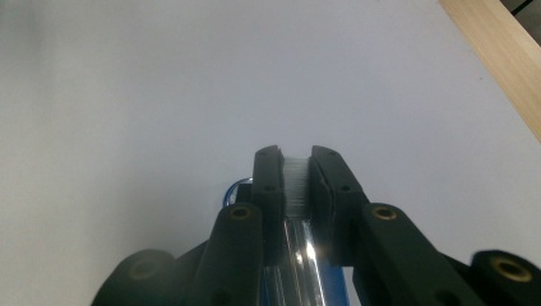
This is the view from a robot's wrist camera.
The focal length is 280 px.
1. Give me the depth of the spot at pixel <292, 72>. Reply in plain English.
Close to 21 cm.
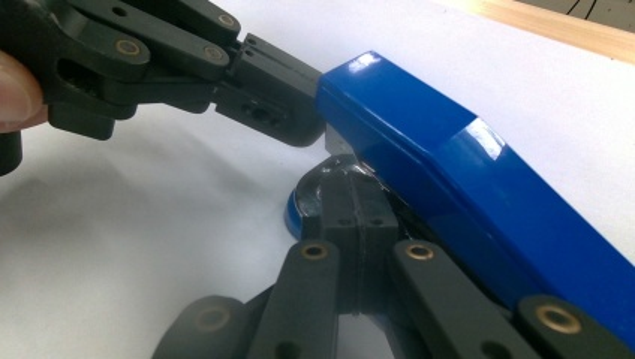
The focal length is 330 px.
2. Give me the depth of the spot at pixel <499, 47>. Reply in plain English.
Close to 21 cm.
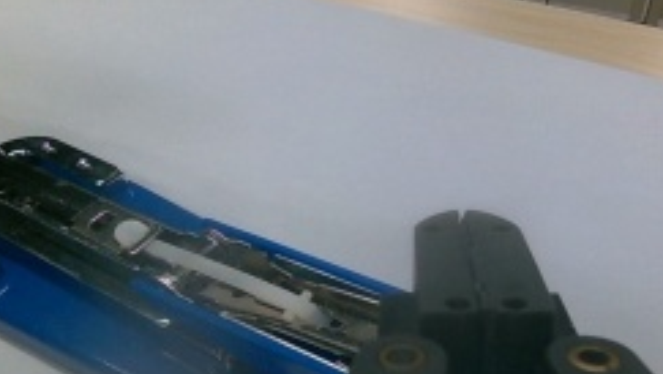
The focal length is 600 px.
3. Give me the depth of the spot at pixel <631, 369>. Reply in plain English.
Close to 6 cm.
